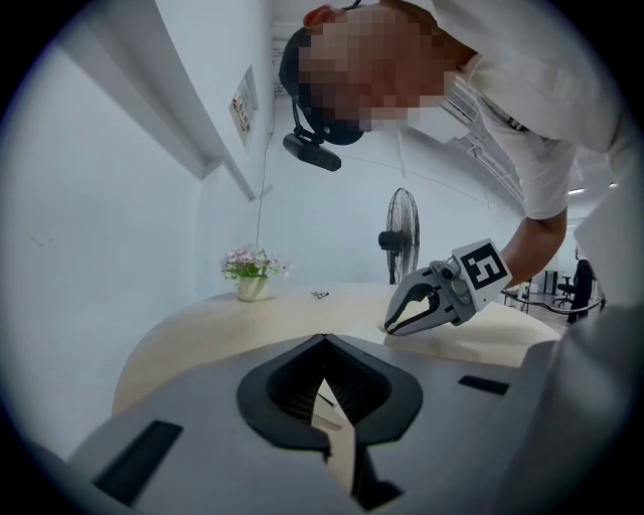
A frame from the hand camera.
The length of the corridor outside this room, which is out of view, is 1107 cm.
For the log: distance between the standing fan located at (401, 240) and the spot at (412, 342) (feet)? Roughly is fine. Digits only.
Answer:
3
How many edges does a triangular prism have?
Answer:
A triangular prism has nine edges.
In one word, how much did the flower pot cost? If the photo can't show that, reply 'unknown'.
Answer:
Unknown
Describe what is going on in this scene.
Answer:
A person in a white shirt and a dark cap leans over a pale table in a white-walled room, with a grey gripper device at their hand. A pot of pink and white flowers sits on the table, and a black fan stands behind it. The black jaws of another gripper fill the foreground.
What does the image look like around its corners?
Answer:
Dark, with a rounded fisheye vignette.
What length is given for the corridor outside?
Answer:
1107 cm
